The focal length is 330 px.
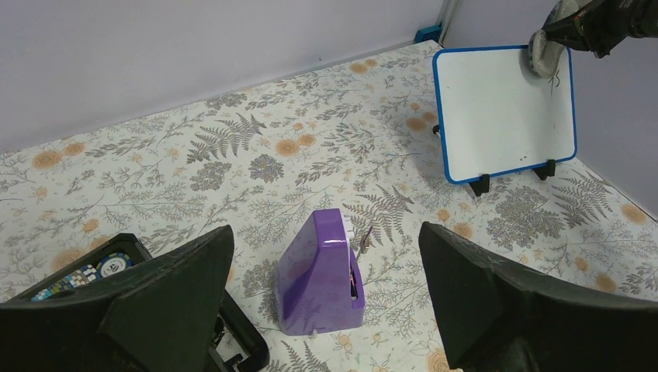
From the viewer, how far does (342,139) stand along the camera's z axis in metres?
0.62

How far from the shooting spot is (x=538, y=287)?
80 mm

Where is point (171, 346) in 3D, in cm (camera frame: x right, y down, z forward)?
(-4.0, 4.0, 8.3)

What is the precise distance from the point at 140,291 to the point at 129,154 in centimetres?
56.8

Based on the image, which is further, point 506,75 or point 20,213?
point 506,75

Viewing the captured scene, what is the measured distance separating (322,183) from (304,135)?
113 millimetres

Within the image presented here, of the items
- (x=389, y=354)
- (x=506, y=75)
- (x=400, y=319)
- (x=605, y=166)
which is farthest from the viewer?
(x=605, y=166)

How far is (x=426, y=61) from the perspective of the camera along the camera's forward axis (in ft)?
2.60

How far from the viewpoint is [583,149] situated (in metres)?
0.65

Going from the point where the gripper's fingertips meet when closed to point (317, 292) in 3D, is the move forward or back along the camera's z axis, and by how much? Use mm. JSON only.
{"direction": "forward", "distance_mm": 181}

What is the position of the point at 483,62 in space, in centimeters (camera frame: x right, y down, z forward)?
(24.6, -20.5, 53.3)

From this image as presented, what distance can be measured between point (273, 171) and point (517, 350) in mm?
505

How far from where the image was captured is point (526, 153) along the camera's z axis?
22.98 inches

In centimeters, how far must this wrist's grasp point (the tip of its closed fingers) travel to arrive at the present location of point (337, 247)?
13.6

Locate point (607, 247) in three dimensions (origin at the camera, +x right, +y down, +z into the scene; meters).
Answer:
(0.447, 0.094, 0.533)

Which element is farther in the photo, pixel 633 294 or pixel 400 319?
pixel 633 294

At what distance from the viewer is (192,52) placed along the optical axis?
58.5cm

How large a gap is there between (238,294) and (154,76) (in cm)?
41.3

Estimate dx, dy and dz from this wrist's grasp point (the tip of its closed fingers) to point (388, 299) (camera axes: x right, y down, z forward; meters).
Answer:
(0.080, 0.131, 0.302)

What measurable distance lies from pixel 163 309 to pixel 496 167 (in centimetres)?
58.9

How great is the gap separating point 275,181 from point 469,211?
325 millimetres

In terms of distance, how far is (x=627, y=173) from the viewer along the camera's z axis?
60.3 centimetres

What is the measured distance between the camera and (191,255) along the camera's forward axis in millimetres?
98

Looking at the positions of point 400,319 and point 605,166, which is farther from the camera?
point 605,166

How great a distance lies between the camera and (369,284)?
1.514ft

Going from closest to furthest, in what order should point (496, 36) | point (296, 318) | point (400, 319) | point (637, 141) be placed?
1. point (296, 318)
2. point (400, 319)
3. point (637, 141)
4. point (496, 36)

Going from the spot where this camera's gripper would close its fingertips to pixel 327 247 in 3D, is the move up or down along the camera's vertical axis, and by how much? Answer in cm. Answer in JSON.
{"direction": "down", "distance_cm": 3.0}
